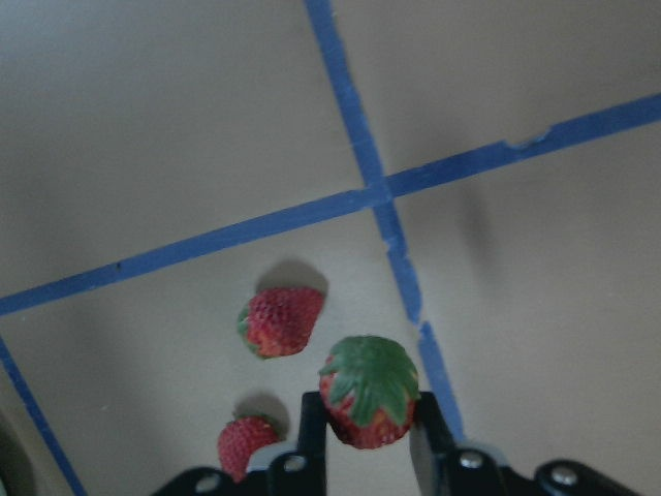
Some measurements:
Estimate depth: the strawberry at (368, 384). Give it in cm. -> Around 13.5 cm.
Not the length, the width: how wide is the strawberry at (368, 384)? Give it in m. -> Maybe 0.029 m.
